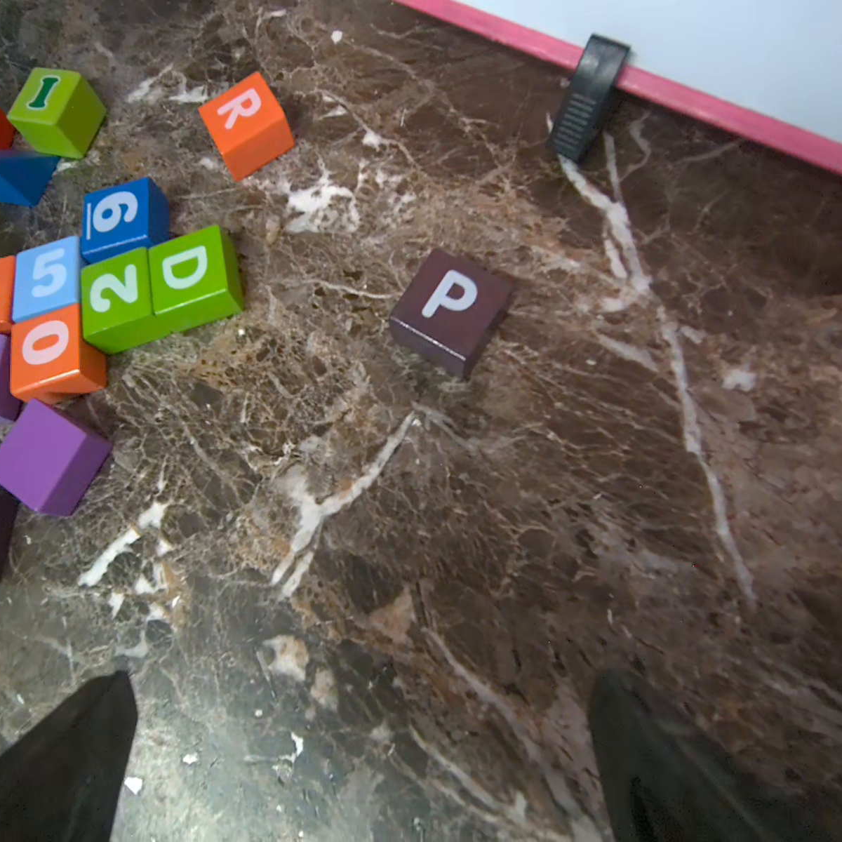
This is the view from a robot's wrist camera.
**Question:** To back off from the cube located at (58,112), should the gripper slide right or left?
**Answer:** right

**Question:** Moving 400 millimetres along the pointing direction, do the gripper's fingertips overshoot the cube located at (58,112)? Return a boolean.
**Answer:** true

